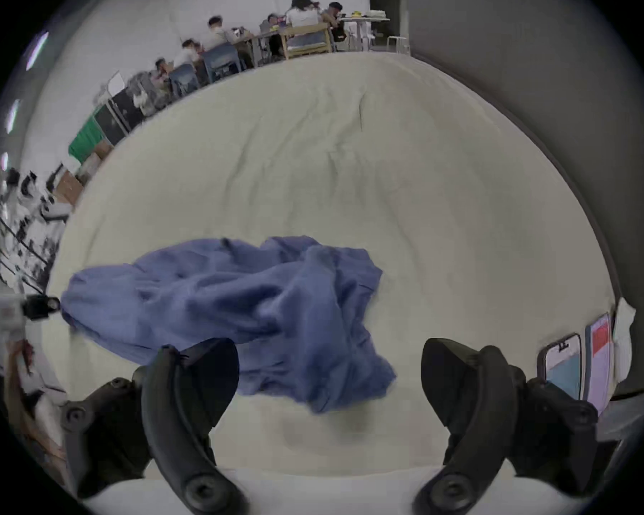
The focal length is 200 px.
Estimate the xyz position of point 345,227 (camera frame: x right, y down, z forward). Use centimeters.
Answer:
(2.4, -3.1, 20.8)

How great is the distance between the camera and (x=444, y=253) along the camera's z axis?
175 millimetres

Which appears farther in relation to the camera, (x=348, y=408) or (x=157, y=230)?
(x=157, y=230)

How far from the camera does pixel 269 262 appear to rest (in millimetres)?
187

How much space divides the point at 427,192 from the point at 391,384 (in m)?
0.203

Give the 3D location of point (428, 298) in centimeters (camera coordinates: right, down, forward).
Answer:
(9.3, 3.7, 16.1)

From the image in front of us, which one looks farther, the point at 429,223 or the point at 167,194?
the point at 167,194

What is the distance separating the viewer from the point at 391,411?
0.126 m

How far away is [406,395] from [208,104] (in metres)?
0.972

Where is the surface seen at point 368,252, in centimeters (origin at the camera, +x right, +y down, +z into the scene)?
(4.4, -0.4, 19.0)

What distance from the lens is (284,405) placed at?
0.468 ft

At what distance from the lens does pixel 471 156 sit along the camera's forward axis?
0.227 m

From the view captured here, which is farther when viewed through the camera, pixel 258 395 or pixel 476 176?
pixel 476 176

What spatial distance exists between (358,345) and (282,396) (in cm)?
7.9

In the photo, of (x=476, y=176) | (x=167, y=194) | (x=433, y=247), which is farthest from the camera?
(x=167, y=194)

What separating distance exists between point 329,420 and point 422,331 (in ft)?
0.348

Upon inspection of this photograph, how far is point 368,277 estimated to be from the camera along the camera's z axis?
0.169 meters

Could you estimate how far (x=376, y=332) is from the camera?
158mm

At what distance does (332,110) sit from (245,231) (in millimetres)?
300

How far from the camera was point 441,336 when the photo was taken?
14.5 centimetres

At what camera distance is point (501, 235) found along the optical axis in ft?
0.552

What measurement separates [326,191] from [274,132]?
0.656 ft

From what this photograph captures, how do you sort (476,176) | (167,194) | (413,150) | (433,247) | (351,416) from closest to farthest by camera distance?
(351,416), (433,247), (476,176), (413,150), (167,194)
